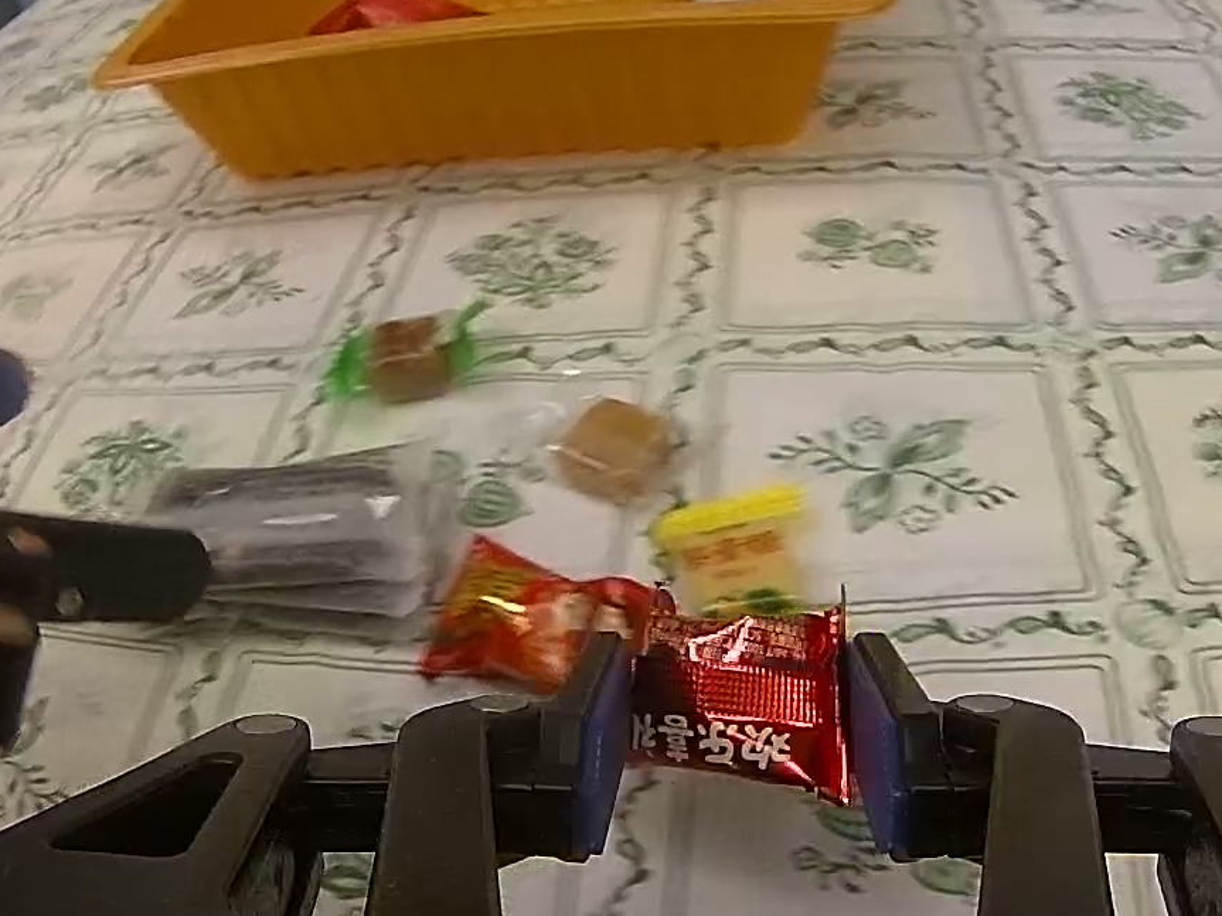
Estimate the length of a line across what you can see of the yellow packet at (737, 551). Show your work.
True size: about 2.6 cm
Edges: (667, 555), (794, 548)
Size in pixels = sqrt((794 - 667)^2 + (555 - 548)^2) = 127 px
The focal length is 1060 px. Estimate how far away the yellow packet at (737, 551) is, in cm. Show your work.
Depth = focal length * true size / size in pixels = 1060 * 2.6 / 127 = 21.7 cm
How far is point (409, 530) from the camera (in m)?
0.22
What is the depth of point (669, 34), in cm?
30.2
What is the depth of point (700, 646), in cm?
13.7
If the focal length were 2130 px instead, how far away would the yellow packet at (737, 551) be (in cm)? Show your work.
Depth = focal length * true size / size in pixels = 2130 * 2.6 / 127 = 43.6 cm
